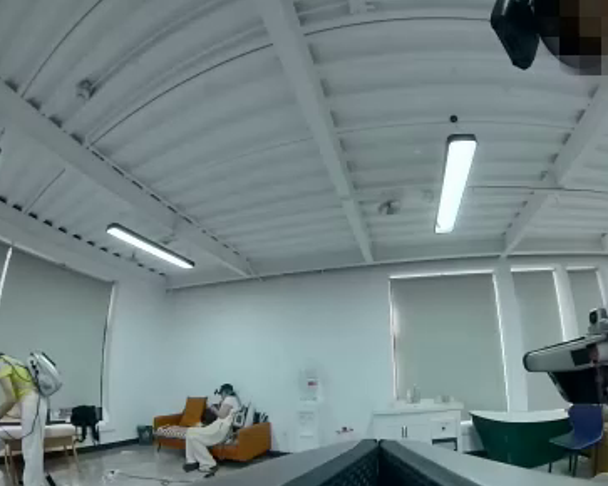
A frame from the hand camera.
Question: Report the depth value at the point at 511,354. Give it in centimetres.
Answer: 238.5

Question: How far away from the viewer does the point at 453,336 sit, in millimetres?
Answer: 2860

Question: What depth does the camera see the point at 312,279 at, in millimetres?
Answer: 3942

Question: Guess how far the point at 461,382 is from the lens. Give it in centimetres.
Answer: 252.2

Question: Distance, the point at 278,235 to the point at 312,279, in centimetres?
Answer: 93.3

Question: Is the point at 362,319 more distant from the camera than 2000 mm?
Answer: yes

